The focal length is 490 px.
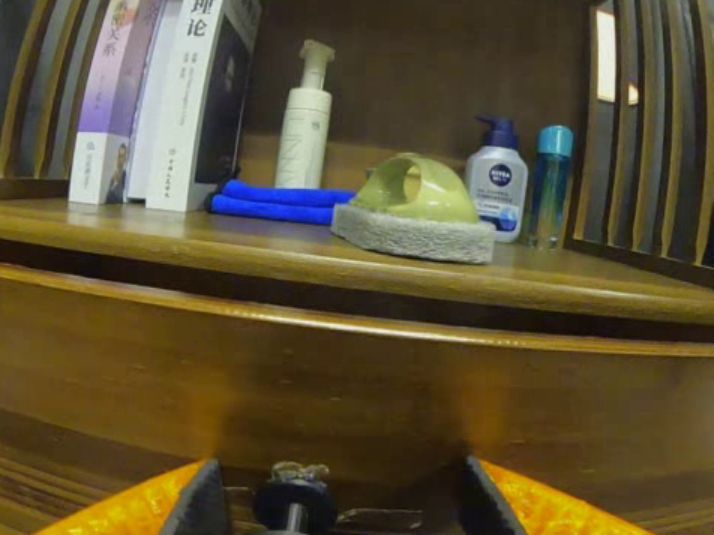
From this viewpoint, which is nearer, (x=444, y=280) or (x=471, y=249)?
(x=444, y=280)

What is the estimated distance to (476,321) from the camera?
21.5cm

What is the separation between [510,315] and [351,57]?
1.481 ft

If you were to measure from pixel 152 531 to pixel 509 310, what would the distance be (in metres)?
0.176

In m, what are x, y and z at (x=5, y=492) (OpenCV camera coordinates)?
(-0.142, 0.104, 0.140)

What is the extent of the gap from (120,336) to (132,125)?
1.034 ft

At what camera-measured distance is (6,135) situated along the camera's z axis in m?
0.304

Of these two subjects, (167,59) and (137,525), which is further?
(167,59)

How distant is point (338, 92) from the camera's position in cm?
54.0

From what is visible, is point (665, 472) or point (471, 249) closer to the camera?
point (665, 472)

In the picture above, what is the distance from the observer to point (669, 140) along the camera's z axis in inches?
13.76

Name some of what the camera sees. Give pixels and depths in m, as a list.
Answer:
- small pump bottle (497,183): 0.459 m
- countertop stand books (176,84): 0.350 m
- folded blue cloth (279,198): 0.395 m
- white pump bottle (306,122): 0.444 m

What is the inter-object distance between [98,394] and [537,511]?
5.39 inches

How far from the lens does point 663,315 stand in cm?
21.3

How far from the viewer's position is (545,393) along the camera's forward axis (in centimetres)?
13.9

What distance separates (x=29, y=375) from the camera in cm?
13.6

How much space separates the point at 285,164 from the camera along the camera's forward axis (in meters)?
0.450

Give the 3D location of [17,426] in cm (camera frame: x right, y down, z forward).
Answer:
(-12.3, 6.6, 13.8)
